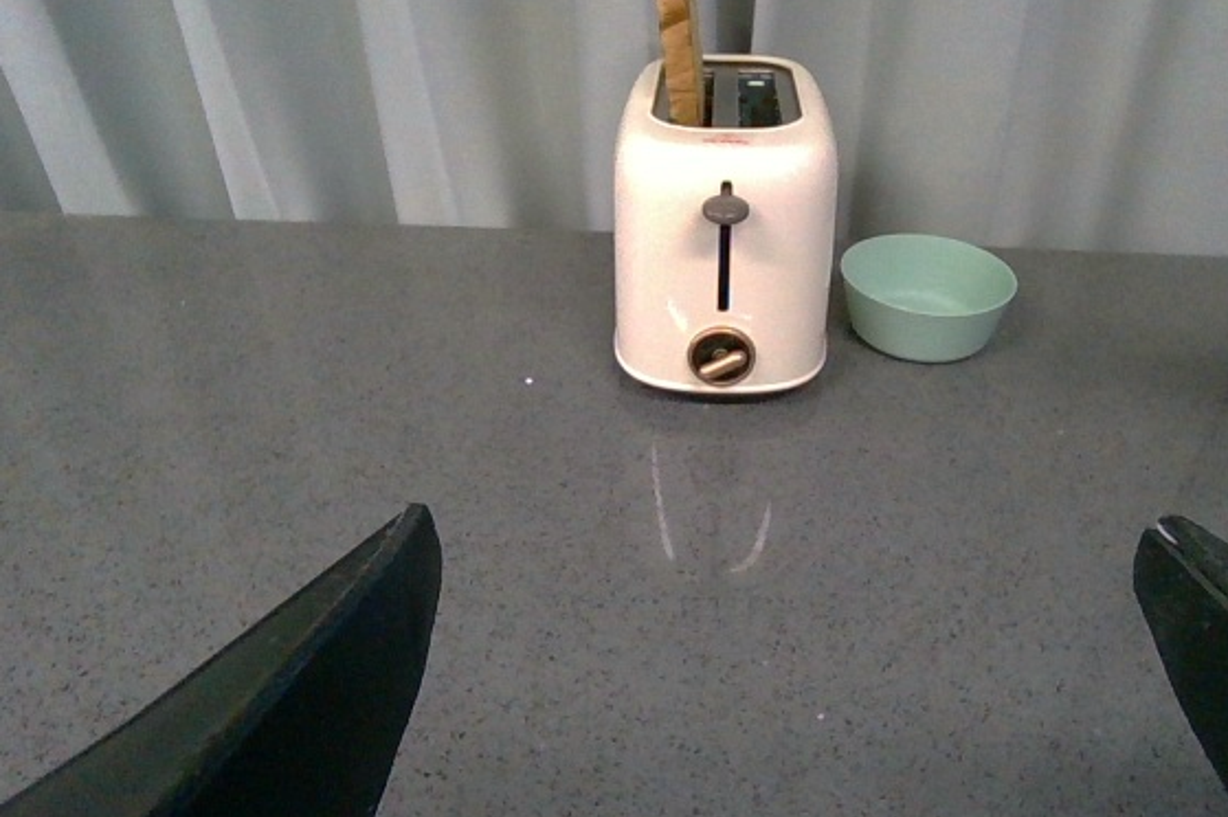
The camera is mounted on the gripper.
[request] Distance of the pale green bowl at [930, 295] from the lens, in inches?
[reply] approximately 26.2 in
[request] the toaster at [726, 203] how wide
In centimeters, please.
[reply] approximately 12.2 cm
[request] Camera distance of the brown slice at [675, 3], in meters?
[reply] approximately 0.491 m
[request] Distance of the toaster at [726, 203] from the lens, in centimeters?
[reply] approximately 45.3 cm
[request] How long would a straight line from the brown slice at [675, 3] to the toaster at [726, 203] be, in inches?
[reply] approximately 5.0 in
